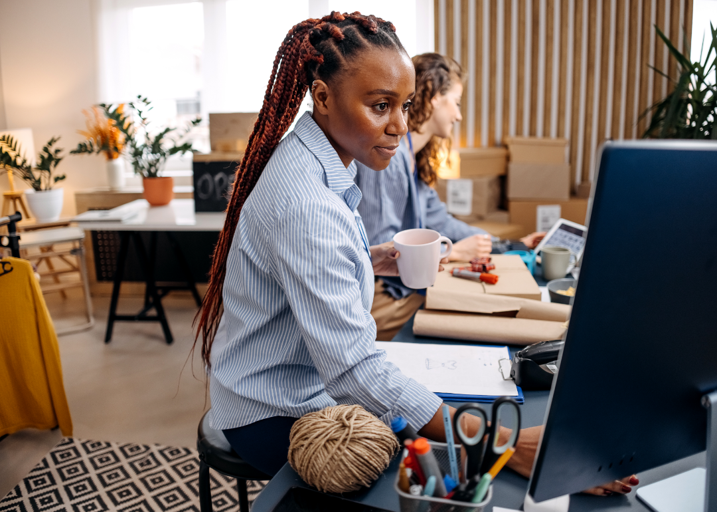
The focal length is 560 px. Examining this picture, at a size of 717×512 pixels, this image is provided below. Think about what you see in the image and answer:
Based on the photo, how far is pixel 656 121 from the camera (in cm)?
325

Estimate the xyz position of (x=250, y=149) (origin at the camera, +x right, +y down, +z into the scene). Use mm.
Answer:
(-208, -206, 1076)

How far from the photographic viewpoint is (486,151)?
354 cm

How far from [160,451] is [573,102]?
11.0ft

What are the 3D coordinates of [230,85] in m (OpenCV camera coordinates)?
(-1.00, -1.32, 4.32)

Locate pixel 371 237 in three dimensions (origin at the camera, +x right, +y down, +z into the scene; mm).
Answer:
(43, -62, 1841)

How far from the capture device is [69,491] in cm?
199

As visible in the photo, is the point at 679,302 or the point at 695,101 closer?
the point at 679,302

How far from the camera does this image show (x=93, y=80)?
4.37m

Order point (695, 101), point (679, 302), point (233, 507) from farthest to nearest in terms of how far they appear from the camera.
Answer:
point (695, 101)
point (233, 507)
point (679, 302)

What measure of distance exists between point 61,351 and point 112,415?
955 mm

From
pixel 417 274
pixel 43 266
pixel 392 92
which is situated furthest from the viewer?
pixel 43 266

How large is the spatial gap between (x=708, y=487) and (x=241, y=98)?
13.9 feet

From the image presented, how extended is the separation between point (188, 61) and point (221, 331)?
3.90m

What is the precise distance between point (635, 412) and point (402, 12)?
3.98 meters

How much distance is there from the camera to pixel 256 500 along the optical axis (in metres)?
0.69

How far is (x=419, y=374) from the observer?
1.04m

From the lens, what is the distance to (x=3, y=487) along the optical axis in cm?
202

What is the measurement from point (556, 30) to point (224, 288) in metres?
3.56

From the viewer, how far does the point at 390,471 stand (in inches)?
29.3

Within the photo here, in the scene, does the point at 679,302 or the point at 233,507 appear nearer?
the point at 679,302

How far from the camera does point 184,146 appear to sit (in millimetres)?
3463

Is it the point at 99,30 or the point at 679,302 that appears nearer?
the point at 679,302
